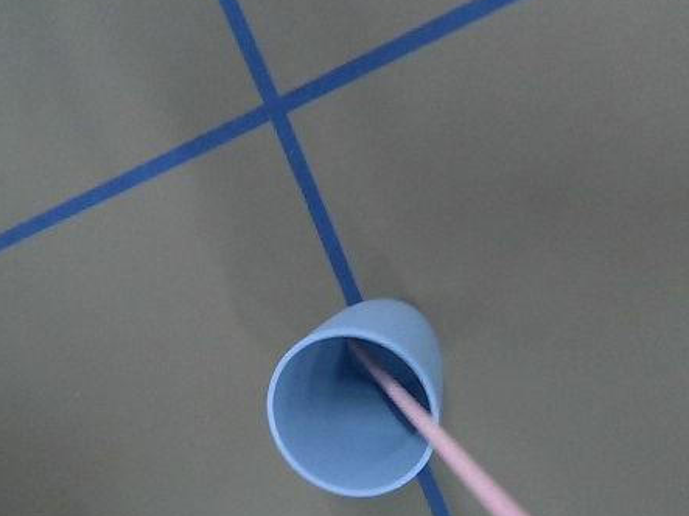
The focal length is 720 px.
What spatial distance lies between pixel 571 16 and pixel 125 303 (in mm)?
305

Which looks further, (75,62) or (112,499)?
(112,499)

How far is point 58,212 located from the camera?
45.0 centimetres

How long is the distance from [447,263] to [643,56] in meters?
0.140

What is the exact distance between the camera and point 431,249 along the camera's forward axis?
40.0cm

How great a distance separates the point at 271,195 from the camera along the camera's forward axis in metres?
0.415

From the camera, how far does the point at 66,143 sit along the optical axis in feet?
1.439

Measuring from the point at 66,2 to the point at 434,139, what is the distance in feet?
0.753

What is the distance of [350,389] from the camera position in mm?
410

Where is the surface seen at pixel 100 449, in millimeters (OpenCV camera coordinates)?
(-166, 131, 479)

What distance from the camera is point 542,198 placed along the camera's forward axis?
1.252 ft

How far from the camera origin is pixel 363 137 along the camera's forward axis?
0.397 meters

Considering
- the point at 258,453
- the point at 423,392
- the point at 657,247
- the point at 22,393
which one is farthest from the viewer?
the point at 22,393

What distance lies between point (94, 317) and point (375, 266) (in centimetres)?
18.9

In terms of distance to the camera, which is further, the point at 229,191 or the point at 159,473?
the point at 159,473

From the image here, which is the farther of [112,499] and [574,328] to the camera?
[112,499]

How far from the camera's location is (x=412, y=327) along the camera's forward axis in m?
0.359

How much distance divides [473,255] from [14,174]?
29.0 centimetres

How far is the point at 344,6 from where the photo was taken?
385 mm

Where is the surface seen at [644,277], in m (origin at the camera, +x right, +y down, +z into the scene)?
(0.155, 0.010, 0.377)

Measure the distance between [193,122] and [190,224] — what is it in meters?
0.060

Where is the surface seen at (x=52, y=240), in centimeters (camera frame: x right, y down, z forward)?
(-18.7, -1.1, 45.5)

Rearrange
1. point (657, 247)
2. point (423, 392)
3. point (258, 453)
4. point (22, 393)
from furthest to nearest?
point (22, 393)
point (258, 453)
point (423, 392)
point (657, 247)
